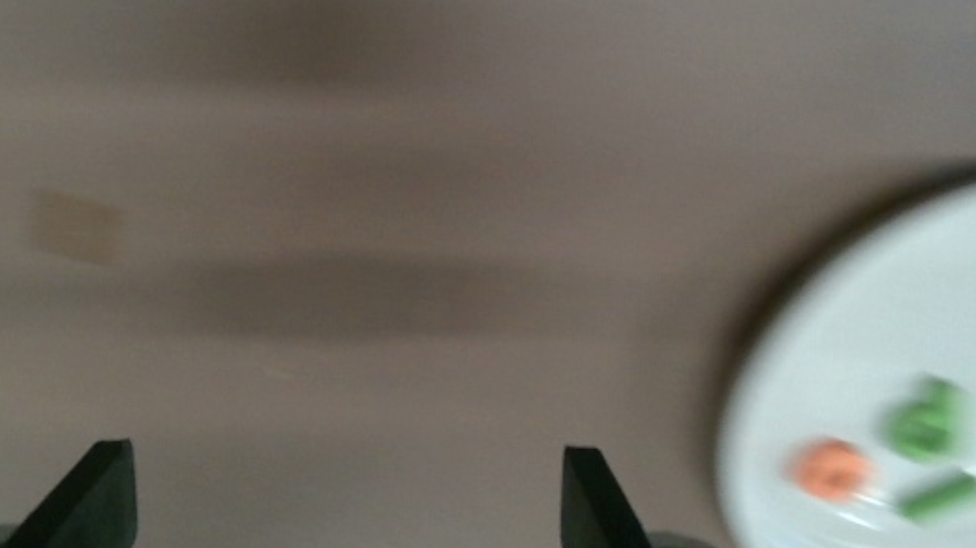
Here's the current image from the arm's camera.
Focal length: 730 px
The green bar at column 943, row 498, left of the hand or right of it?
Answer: Right.
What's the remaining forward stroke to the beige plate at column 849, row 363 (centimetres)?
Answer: 10.1 cm.
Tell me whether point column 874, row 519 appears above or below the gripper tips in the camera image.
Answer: Below.
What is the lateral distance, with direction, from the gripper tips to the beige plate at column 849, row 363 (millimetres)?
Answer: 178 mm to the right.
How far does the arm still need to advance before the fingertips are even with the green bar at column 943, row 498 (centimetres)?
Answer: 11.2 cm.
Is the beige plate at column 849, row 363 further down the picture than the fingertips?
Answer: No.
